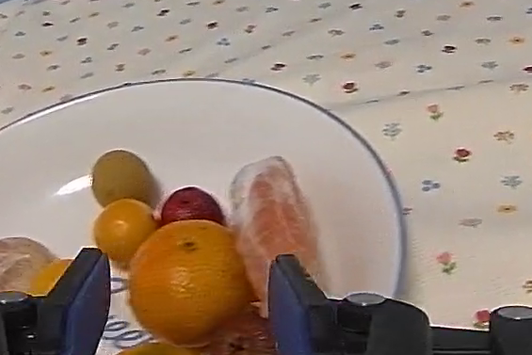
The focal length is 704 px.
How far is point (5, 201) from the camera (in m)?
0.297
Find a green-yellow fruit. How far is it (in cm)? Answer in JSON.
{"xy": [125, 175], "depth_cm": 28.1}
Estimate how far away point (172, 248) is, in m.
0.220
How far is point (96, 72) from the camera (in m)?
0.419
